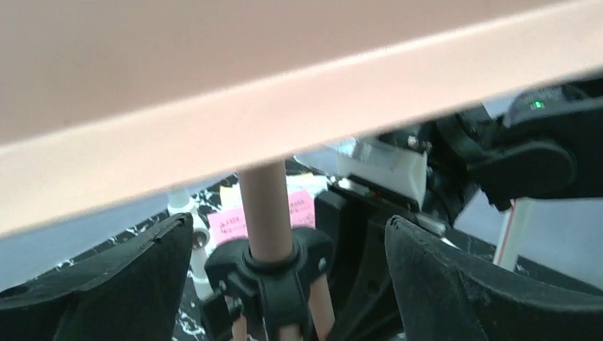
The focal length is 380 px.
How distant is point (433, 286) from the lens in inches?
3.84

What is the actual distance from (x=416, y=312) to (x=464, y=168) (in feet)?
0.51

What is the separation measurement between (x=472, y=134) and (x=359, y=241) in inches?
3.82

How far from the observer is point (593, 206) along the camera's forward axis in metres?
0.53

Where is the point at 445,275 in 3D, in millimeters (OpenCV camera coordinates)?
(35, 25, 90)

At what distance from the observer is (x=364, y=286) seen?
0.715 feet

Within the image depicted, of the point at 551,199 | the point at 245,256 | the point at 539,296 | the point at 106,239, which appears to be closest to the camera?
the point at 539,296

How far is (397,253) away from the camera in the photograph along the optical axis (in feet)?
0.43

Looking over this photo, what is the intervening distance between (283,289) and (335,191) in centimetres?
8.7

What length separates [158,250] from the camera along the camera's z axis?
108mm

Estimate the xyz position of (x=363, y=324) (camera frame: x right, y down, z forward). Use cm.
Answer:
(3.7, 9.1, 22.0)

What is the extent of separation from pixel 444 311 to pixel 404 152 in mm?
122

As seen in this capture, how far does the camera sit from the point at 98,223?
0.68m

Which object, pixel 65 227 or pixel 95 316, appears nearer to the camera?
pixel 95 316

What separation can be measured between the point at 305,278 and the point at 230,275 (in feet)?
0.11

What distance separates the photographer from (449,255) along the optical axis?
0.325 ft

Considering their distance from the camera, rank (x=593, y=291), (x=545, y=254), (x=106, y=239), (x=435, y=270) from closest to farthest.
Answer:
(x=435, y=270) → (x=593, y=291) → (x=545, y=254) → (x=106, y=239)

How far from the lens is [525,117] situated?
219 millimetres

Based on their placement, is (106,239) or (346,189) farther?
(106,239)

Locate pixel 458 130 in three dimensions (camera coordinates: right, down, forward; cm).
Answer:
(9.6, -2.5, 23.1)

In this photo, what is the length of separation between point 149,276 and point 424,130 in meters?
0.17

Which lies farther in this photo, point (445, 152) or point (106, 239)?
point (106, 239)

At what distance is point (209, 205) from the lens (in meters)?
0.77
